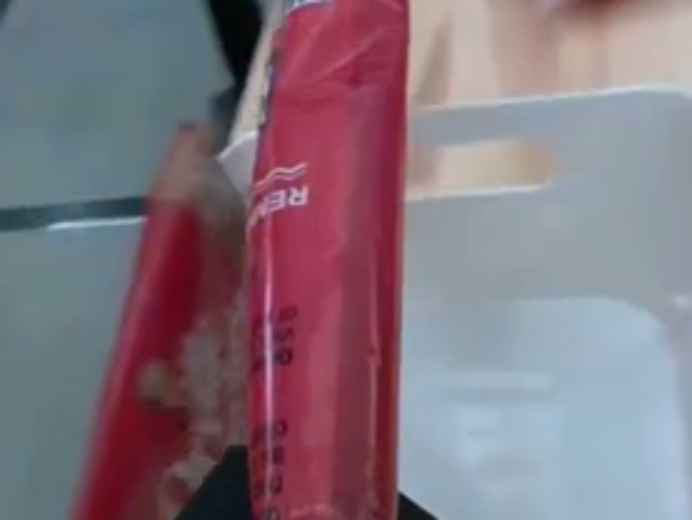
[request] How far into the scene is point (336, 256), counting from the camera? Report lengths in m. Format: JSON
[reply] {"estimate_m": 0.076}
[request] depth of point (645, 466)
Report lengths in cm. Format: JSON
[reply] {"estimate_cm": 24.7}
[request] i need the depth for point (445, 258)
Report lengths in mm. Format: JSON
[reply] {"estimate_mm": 275}
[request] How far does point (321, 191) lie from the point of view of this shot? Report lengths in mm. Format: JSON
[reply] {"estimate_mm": 79}
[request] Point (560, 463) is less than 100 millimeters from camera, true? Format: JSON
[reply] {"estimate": false}
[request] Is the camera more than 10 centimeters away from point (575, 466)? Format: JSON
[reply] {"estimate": true}
